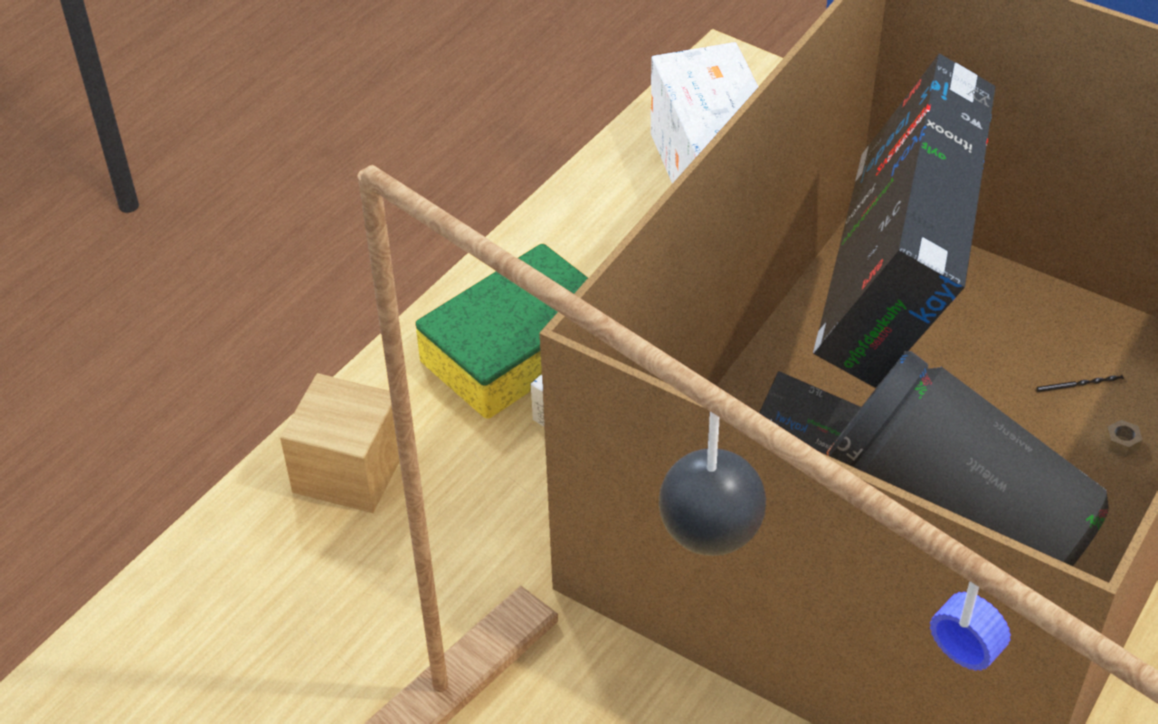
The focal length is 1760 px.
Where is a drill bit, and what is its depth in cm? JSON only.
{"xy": [1076, 384], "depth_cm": 113.5}
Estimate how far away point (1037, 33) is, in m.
1.086
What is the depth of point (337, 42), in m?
2.691
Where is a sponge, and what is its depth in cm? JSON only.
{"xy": [493, 335], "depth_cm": 112.9}
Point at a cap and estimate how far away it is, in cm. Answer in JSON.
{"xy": [973, 637], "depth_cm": 61.2}
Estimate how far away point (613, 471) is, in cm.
92.4
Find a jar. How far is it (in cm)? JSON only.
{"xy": [972, 461], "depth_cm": 88.8}
